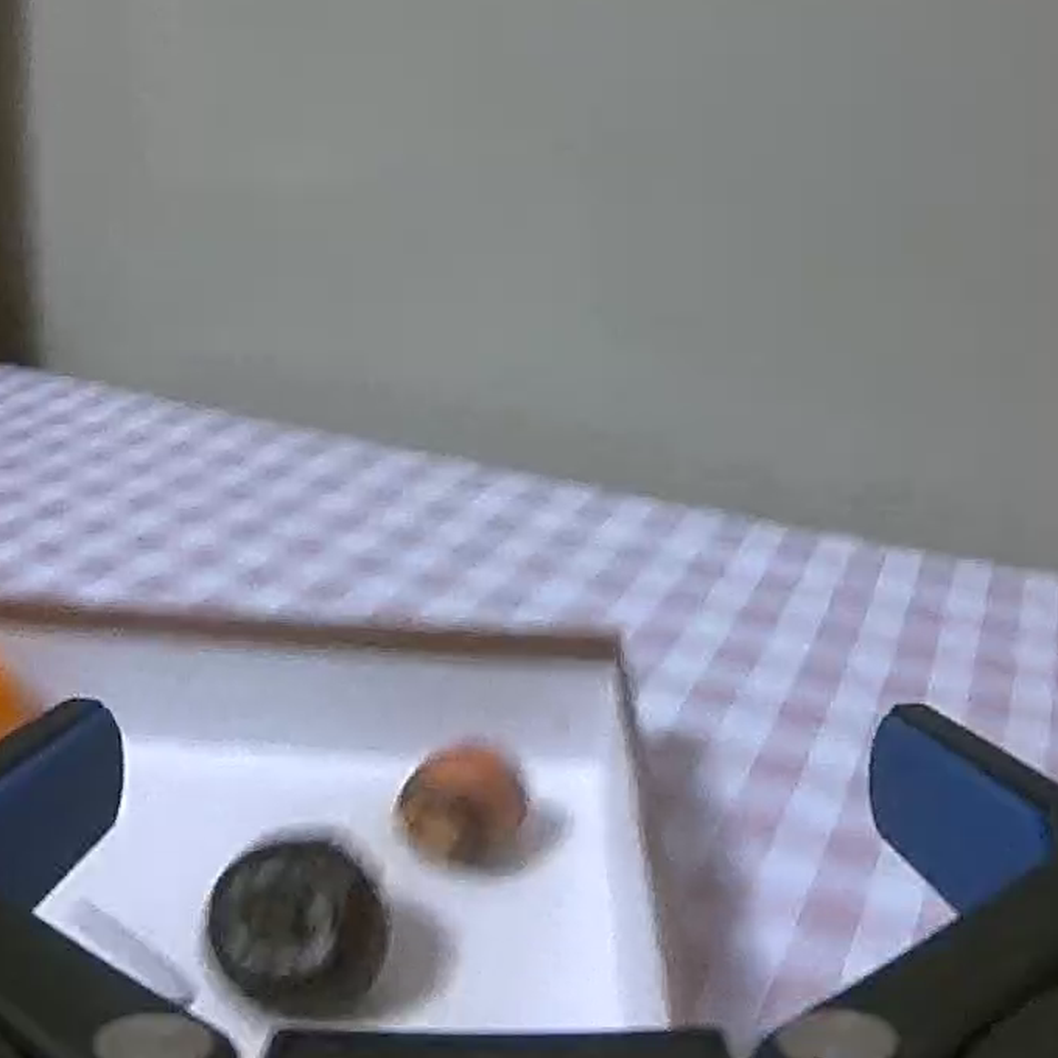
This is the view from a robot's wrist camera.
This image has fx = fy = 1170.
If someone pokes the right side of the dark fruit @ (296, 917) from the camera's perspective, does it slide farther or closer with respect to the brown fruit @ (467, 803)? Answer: farther
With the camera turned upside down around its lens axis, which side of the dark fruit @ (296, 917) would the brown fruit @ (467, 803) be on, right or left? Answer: left
